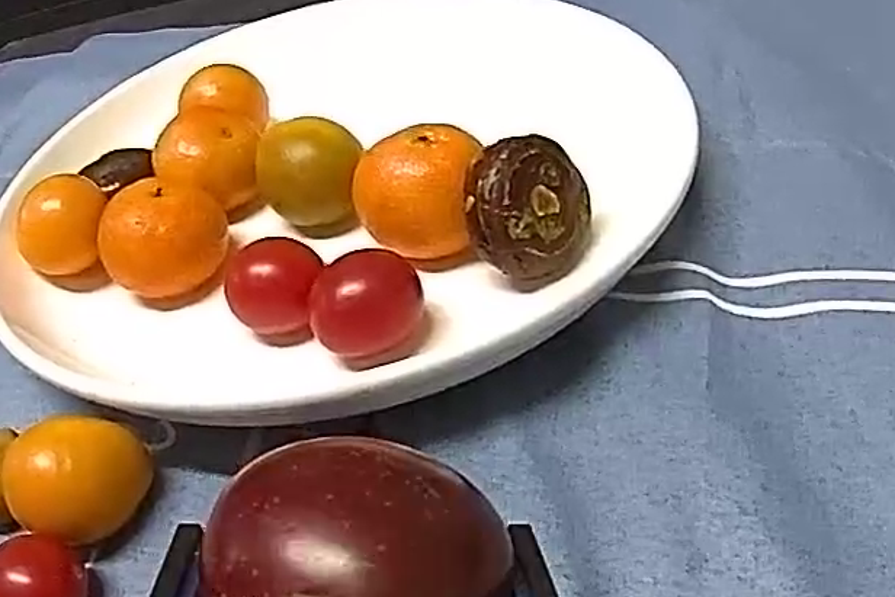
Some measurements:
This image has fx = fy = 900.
Operator: Which of the two gets the smaller horizontal pixel coordinate, the yellow fruit @ (73, 472) or the dark wrinkled fruit @ (525, 196)? Format: JSON
Robot: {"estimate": "the yellow fruit"}
Operator: Of the two upright gridlines in a rule-of-thirds overlay, which one, left or right, is more distant from the yellow fruit @ (73, 472)? Format: JSON
Robot: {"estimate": "right"}
Operator: Which side of the image, right or left, is nearer to the orange @ (162, 230)? Format: JSON
Robot: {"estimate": "left"}
Operator: If this photo were rotated 180 degrees, which would then sit nearer the top edge, the dark wrinkled fruit @ (525, 196) or the yellow fruit @ (73, 472)? Format: JSON
Robot: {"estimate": "the yellow fruit"}
Operator: Which border of the image, right or left, is farther from the orange @ (162, 230)? Format: JSON
Robot: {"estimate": "right"}
